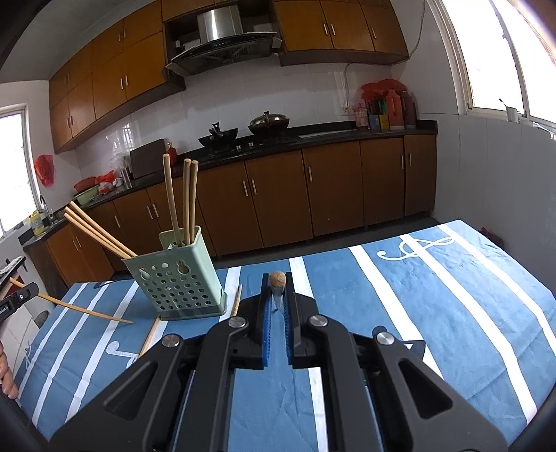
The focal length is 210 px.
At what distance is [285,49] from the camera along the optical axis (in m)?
1.18

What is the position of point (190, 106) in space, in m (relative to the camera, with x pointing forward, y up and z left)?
(1.605, 1.071, 0.784)

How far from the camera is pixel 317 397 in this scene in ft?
0.59

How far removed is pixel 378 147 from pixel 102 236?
5.071 feet

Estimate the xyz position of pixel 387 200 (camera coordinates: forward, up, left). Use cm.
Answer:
(148.7, 19.8, -84.1)

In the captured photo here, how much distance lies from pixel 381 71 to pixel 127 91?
2.31 m

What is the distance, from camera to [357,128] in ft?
5.72

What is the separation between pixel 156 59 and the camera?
1080mm

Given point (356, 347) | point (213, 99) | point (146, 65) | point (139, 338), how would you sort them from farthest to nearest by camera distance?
point (213, 99) → point (146, 65) → point (139, 338) → point (356, 347)

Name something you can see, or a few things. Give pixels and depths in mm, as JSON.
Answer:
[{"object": "cloth-covered table", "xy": [434, 296], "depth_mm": 264}, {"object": "green perforated utensil holder", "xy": [176, 275], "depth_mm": 282}]

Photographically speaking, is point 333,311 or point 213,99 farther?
point 213,99

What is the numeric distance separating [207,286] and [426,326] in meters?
0.33

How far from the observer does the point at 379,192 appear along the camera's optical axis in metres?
1.46

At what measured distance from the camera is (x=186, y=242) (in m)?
0.26

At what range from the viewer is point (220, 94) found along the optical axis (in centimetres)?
158.4

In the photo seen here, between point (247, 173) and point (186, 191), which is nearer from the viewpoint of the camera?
point (186, 191)

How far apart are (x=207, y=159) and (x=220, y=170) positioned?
206 mm

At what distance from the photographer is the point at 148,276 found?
27.8 centimetres
